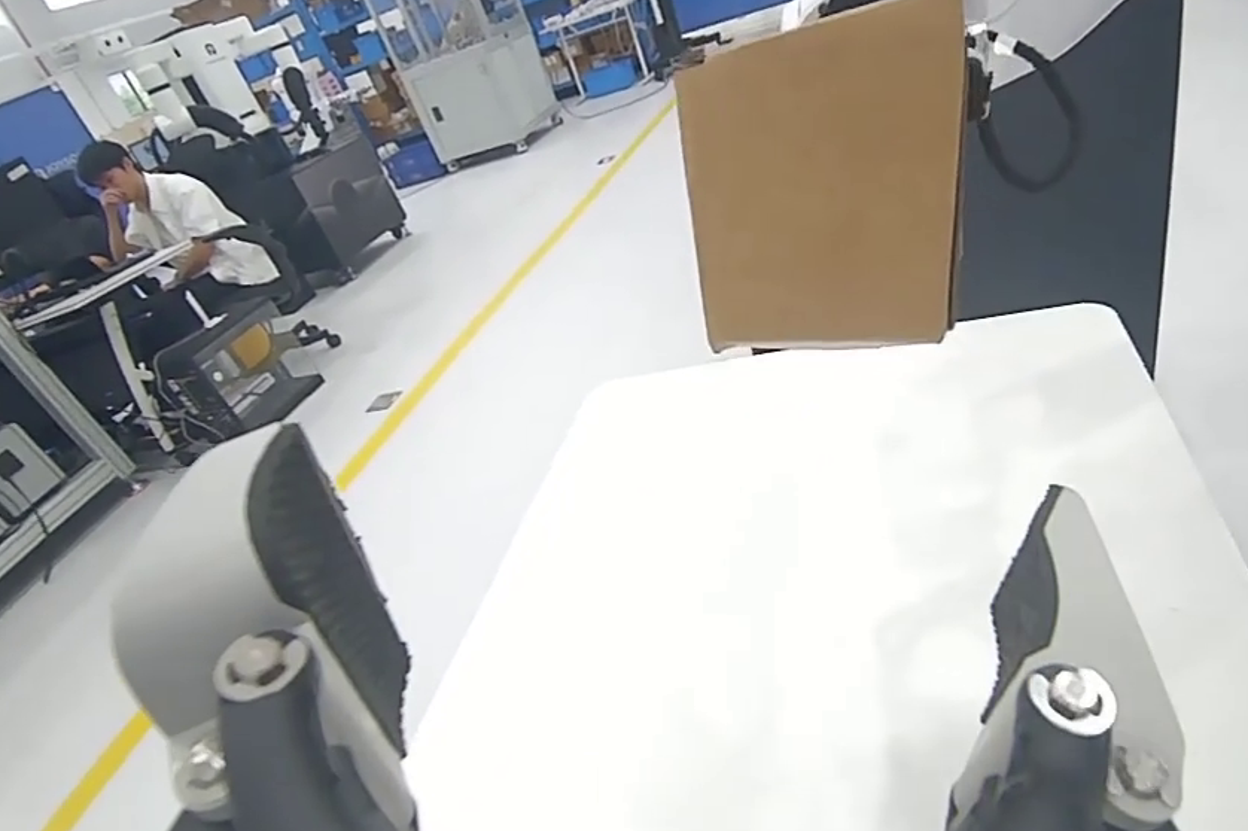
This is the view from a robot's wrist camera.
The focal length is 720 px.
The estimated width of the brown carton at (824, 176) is 77 mm.
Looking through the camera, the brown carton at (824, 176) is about 201 mm away.
